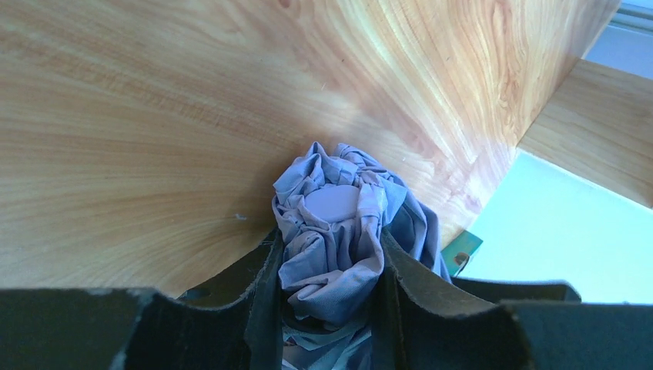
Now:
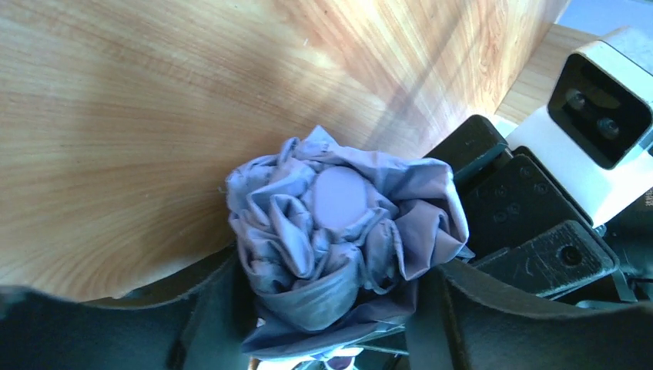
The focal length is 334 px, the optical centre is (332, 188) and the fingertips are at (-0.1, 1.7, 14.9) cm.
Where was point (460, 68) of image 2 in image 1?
[477, 104]
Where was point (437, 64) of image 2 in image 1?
[454, 101]
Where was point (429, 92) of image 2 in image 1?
[445, 126]
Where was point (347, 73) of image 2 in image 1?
[362, 112]
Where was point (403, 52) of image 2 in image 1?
[418, 91]
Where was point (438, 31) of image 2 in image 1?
[454, 71]
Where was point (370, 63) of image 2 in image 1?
[385, 103]
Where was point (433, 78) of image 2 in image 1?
[450, 114]
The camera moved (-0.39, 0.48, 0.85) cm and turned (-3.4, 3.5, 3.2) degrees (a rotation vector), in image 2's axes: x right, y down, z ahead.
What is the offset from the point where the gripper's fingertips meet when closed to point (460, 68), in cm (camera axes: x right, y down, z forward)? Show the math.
In image 1: (477, 104)
Lens distortion: small, but the point shifts too little to triangulate reliably
Estimated depth ≈ 27.0 cm
Right of the camera = (x - centre x) * depth / focal length = (460 - 332) * 27.0 / 334 = 10.3 cm
Down from the camera = (y - centre y) * depth / focal length = (68 - 188) * 27.0 / 334 = -9.7 cm
From the fingertips = (right, down, depth) - fingertips = (10.3, -9.7, 27.0) - (-0.1, 1.7, 14.9) = (10.4, -11.4, 12.1) cm
Between the fingers? no
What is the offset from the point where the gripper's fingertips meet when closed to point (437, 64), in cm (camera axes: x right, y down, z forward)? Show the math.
In image 1: (454, 101)
Lens distortion: small
With the camera's turn undone = (454, 101) rotated by (3.4, -3.5, -3.2) degrees = (428, 75)
Parallax in y = 75 - 64 = 11 px
Pixels from centre = 75 - 188 = -113 px
Depth = (focal length * move down - pixels from centre * move ahead) / parallax = (334 * 0.48 - (-113) * 0.85) / 11 = (160.32 - (-96.05)) / 11 = 256.37 / 11 = 23.3 cm
Right of the camera = (x - centre x) * depth / focal length = (437 - 332) * 23.3 / 334 = 7.3 cm
Down from the camera = (y - centre y) * depth / focal length = (64 - 188) * 23.3 / 334 = -8.7 cm
From the fingertips = (right, down, depth) - fingertips = (7.3, -8.7, 23.3) - (-0.1, 1.7, 14.9) = (7.4, -10.4, 8.4) cm
Between the fingers? no
